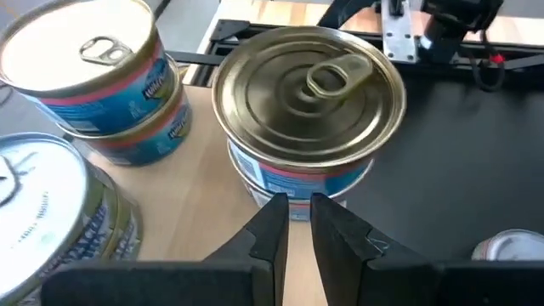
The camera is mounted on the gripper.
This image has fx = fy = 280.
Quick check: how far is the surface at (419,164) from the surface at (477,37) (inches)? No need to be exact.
11
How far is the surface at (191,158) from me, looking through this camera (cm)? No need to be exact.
20
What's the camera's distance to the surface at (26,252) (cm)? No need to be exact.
11
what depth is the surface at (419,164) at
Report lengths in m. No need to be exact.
0.36
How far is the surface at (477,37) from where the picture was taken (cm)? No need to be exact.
46
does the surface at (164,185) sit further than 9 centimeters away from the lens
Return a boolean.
True
